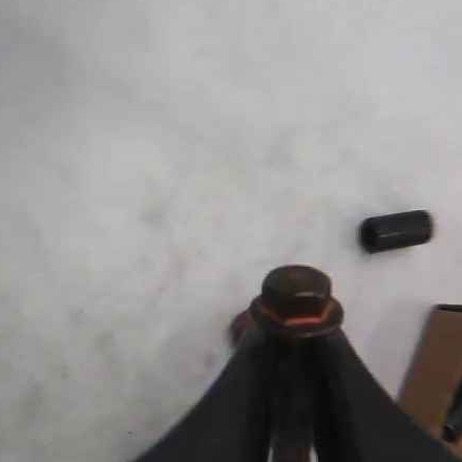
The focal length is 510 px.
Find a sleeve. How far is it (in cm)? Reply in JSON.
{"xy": [396, 231], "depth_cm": 24.2}
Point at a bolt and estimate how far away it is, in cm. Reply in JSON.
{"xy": [296, 296], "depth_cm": 10.0}
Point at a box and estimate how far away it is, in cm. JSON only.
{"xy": [432, 377], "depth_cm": 24.7}
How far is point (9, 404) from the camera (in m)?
0.185
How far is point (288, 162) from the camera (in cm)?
23.3
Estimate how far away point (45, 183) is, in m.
0.189
